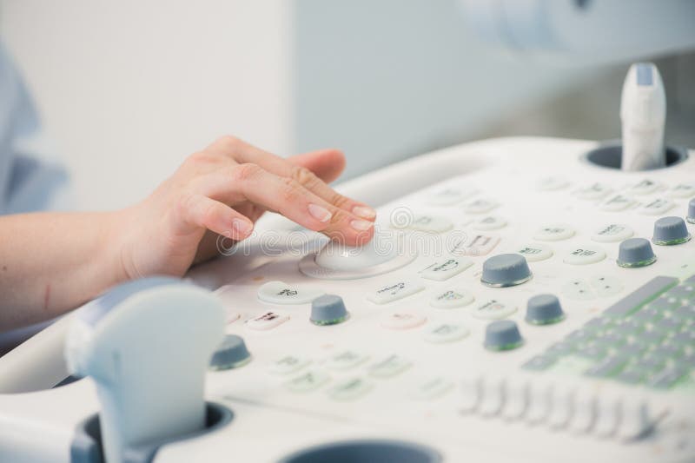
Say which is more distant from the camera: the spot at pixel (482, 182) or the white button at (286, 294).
The spot at pixel (482, 182)
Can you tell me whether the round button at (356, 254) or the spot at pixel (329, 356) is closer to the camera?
The spot at pixel (329, 356)
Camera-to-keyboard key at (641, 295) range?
Roughly 765 millimeters
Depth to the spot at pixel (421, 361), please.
Roughly 735 millimeters
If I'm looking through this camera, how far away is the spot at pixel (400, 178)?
Roughly 1090 millimeters
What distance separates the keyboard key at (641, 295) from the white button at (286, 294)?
Roughly 207 millimeters
